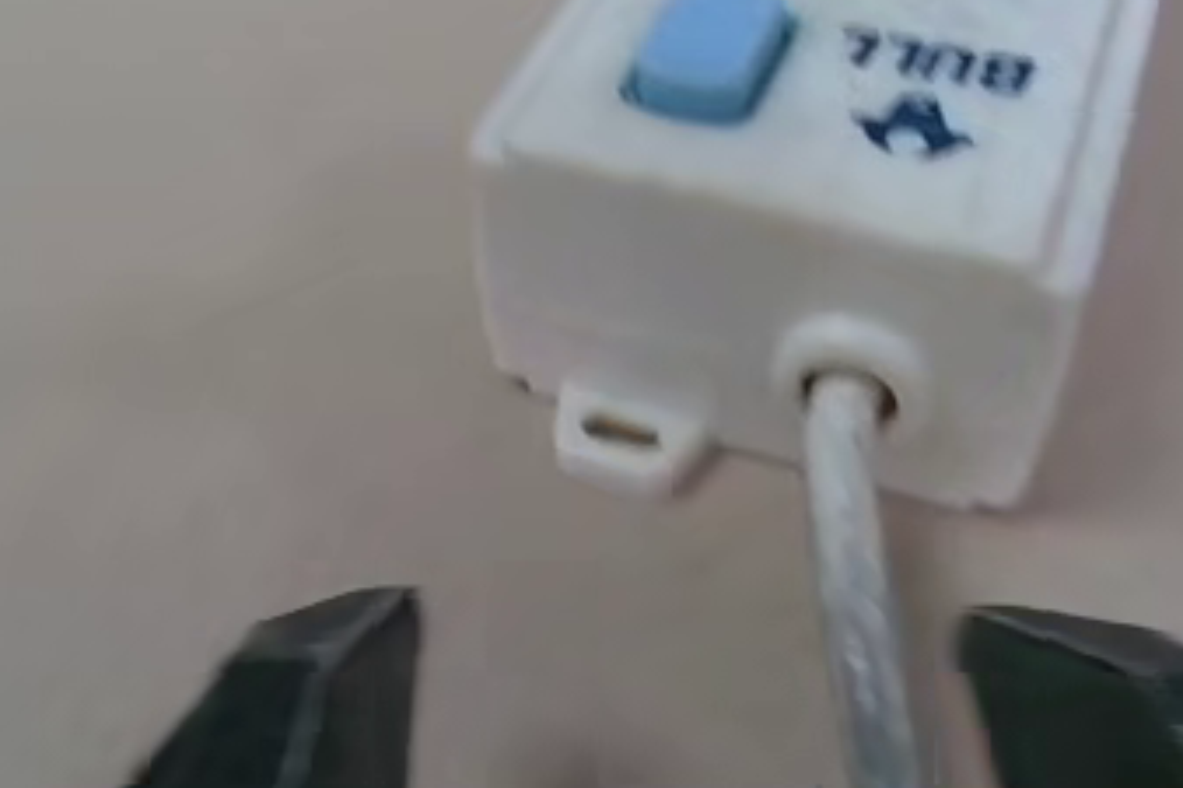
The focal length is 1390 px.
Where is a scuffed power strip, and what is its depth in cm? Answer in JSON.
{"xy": [813, 134], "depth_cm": 12.7}
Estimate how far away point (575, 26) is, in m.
0.138
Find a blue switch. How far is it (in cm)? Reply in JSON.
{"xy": [712, 50], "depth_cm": 12.9}
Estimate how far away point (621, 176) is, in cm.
12.6
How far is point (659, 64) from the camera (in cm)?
12.8
